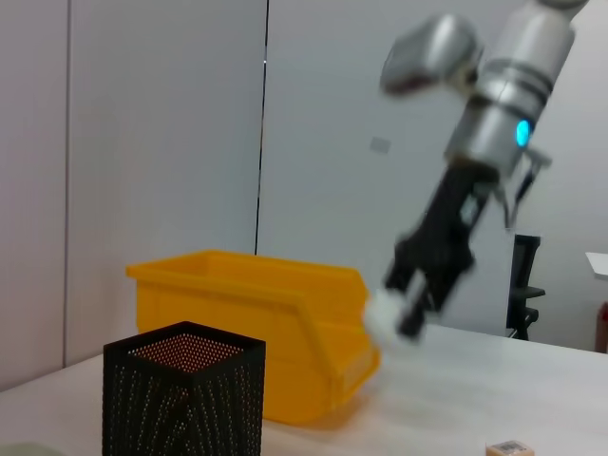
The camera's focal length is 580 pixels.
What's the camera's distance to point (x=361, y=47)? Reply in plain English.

Point (x=361, y=47) sits 87.9 cm from the camera.

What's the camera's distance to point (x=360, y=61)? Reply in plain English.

Point (x=360, y=61) sits 88.1 cm from the camera.

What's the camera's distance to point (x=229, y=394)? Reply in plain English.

Point (x=229, y=394) sits 34.6 cm from the camera.

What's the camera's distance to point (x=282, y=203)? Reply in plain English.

Point (x=282, y=203) sits 95.2 cm from the camera.

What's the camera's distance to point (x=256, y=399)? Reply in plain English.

Point (x=256, y=399) sits 37.2 cm from the camera.

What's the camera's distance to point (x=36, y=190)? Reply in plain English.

Point (x=36, y=190) sits 56.0 cm from the camera.

